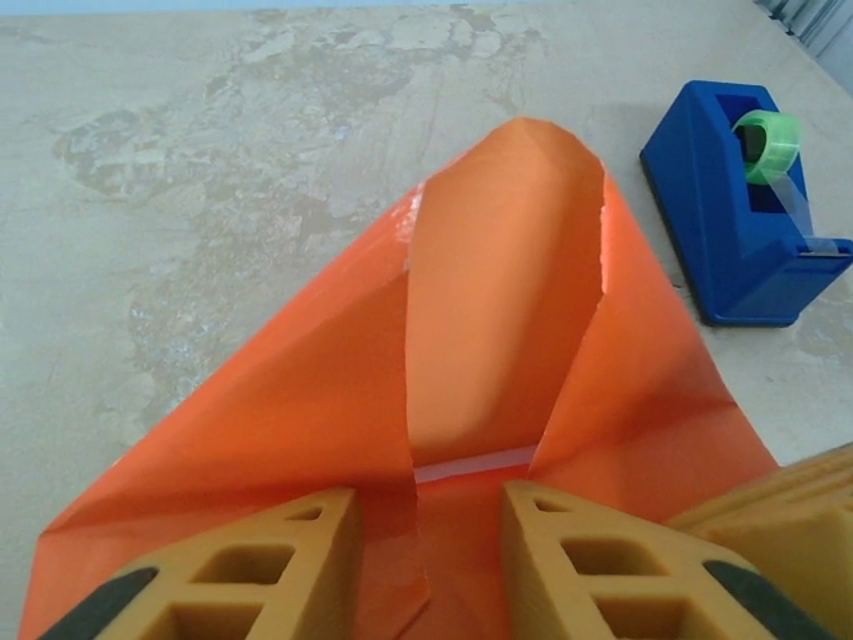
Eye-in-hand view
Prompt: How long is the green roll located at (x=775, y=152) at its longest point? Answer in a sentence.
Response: The actual length of the green roll located at (x=775, y=152) is close to 0.043 m.

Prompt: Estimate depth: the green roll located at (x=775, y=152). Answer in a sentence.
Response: Seen from the camera, the green roll located at (x=775, y=152) lies at a depth of 0.301 m.

